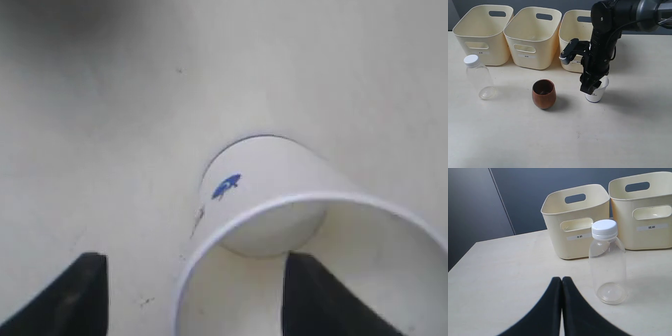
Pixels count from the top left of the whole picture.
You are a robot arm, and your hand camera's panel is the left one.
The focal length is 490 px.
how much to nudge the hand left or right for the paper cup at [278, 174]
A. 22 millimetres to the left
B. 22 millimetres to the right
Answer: B
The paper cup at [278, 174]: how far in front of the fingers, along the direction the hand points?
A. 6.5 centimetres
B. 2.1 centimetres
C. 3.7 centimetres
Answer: B
